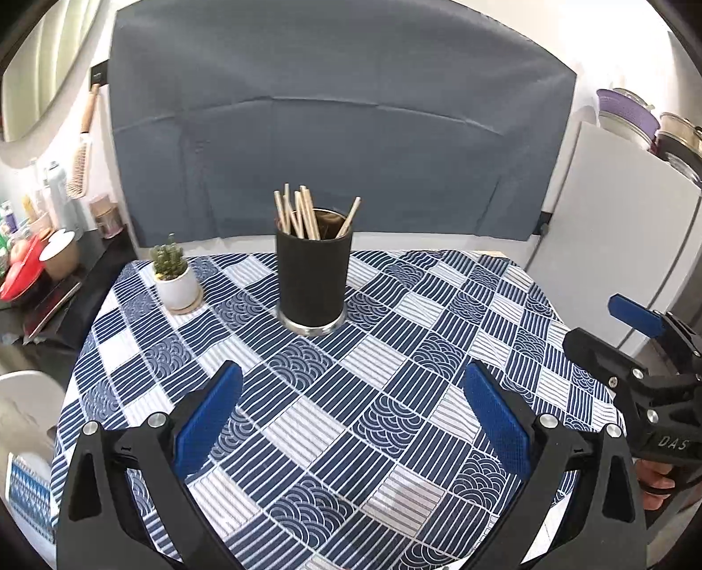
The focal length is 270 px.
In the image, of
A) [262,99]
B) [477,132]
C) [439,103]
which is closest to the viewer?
[262,99]

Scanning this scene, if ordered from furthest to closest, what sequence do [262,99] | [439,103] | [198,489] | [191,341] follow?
[439,103] > [262,99] > [191,341] > [198,489]

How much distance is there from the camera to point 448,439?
11.91 inches

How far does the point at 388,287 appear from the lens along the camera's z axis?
0.531 m

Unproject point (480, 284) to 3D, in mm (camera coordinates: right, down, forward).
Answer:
(295, -1, 574)

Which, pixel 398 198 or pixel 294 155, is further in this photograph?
pixel 398 198

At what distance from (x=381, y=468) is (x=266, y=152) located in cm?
57.2

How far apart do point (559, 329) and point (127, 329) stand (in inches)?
34.37

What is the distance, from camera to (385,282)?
540 millimetres

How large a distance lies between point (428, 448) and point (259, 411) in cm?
22.1

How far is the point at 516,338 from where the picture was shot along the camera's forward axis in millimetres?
458

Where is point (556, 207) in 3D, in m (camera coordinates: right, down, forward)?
(0.697, -0.263, 0.711)

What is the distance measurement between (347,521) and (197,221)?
2.082 ft

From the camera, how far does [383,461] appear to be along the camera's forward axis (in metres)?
0.277

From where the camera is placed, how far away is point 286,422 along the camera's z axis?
30.5cm

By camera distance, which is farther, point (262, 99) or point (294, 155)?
point (294, 155)

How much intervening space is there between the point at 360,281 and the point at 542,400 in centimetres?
41.1

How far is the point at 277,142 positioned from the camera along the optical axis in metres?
0.483

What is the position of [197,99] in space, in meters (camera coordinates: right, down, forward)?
(-0.299, -0.364, 0.379)

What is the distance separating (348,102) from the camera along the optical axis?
0.454 meters

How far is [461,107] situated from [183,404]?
0.678 metres

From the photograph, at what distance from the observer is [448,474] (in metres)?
0.264

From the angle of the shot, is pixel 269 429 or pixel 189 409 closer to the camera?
pixel 189 409
